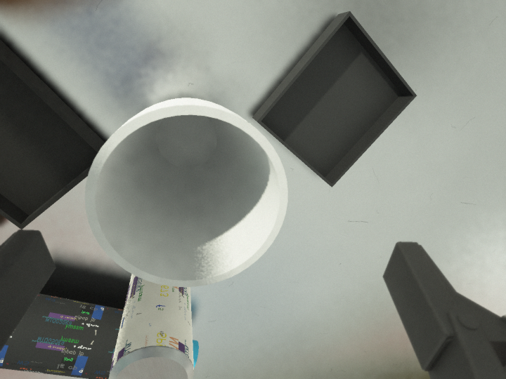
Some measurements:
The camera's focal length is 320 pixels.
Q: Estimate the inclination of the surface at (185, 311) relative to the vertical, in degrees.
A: approximately 0°
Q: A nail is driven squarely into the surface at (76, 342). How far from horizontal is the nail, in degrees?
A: approximately 50°
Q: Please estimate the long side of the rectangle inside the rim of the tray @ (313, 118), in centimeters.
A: approximately 10.8 cm
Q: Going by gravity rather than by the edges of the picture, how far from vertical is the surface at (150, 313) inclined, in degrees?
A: approximately 0°
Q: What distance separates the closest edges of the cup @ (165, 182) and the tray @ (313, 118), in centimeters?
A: approximately 2.6 cm
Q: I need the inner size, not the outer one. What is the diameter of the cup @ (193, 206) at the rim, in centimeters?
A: approximately 8.8 cm
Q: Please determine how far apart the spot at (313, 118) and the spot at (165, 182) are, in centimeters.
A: approximately 14.6 cm
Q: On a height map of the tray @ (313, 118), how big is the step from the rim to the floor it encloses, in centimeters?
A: approximately 1.8 cm
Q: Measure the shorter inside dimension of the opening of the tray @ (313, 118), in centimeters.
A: approximately 9.5 cm
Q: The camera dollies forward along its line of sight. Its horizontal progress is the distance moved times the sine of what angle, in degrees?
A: approximately 25°
